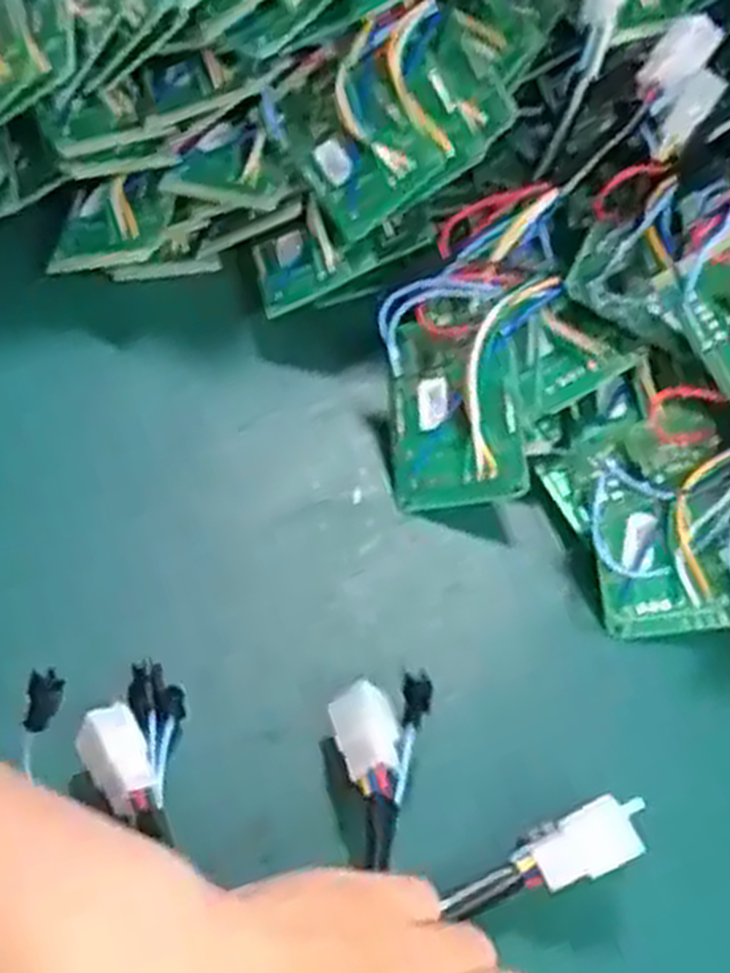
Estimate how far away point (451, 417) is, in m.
0.454
